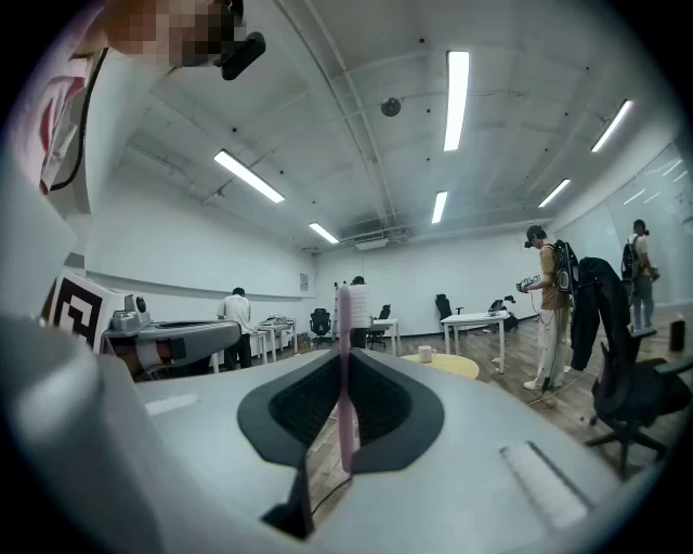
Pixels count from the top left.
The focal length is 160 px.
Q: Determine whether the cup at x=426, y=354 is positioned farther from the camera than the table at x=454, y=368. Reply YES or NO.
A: YES.
